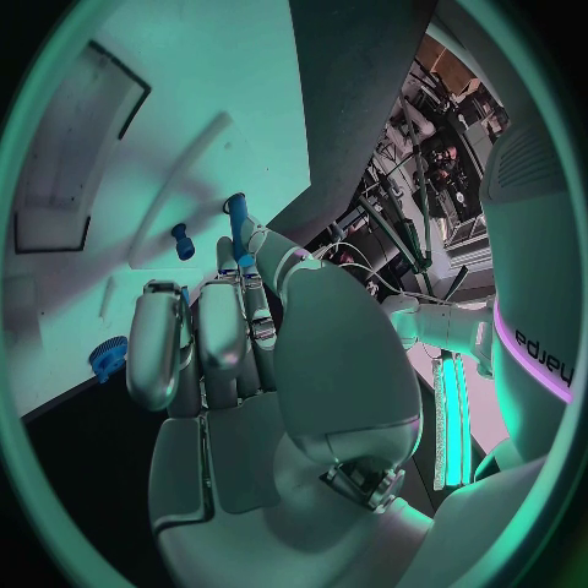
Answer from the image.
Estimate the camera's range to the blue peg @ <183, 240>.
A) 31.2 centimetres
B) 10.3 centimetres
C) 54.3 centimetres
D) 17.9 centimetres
B
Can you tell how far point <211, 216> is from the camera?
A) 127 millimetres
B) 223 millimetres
A
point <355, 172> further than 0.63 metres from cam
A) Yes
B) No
B
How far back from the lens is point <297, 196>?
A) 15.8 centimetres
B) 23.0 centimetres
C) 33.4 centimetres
B
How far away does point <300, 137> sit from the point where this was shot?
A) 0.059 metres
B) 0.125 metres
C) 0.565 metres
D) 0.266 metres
B
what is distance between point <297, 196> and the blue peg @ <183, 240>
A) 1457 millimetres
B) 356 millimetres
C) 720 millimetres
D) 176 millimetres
D
